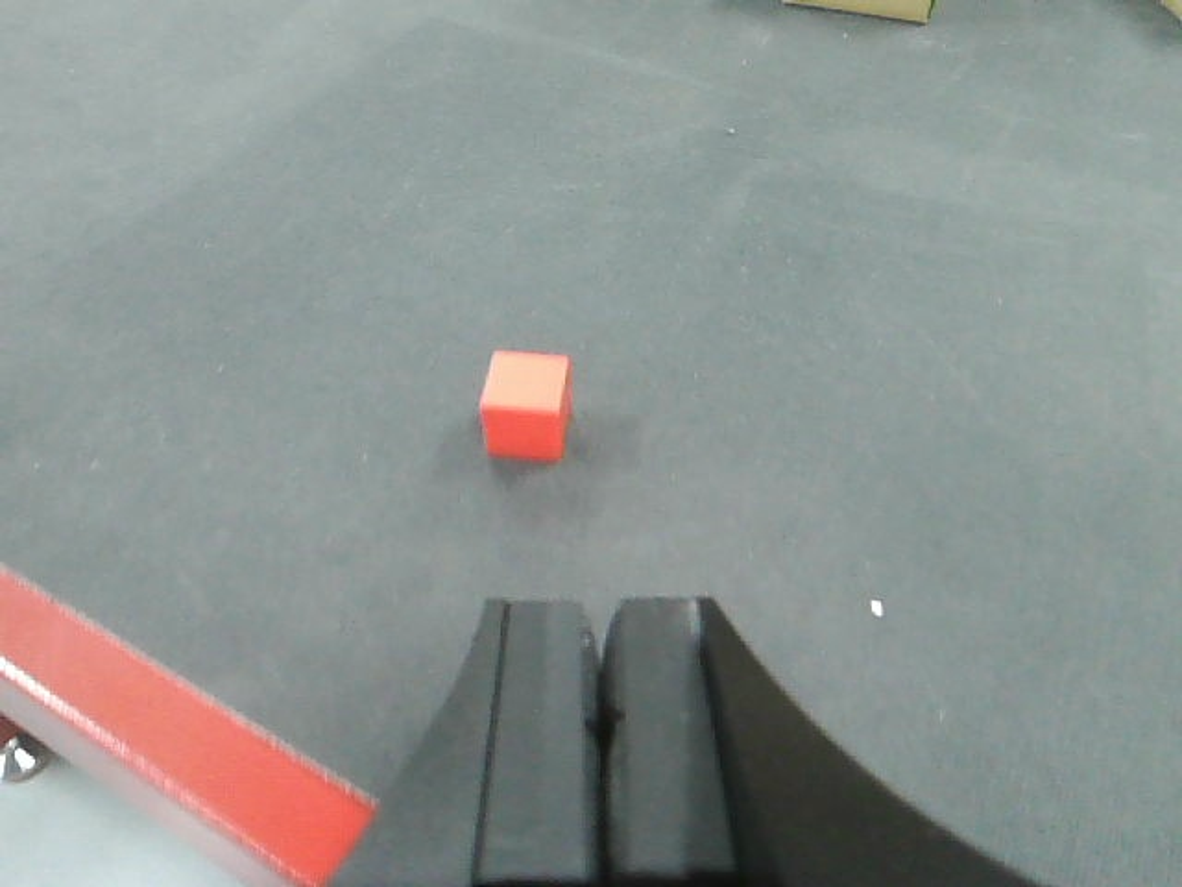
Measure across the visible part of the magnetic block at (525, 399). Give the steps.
Physical size ≈ 4.9 cm
Edge pixels: (522, 459), (529, 354)
Apparent size = √((529 − 522)² + (459 − 354)²) = 105 px
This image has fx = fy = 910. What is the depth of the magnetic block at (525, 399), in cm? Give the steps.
Depth = focal length × physical size / apparent size = 910 × 4.9 / 105 = 42.5 cm
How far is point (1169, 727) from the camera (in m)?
0.335
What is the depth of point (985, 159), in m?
0.588
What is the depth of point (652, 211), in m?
0.554
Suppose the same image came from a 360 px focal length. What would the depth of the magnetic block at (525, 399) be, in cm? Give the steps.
Depth = focal length × physical size / apparent size = 360 × 4.9 / 105 = 16.8 cm
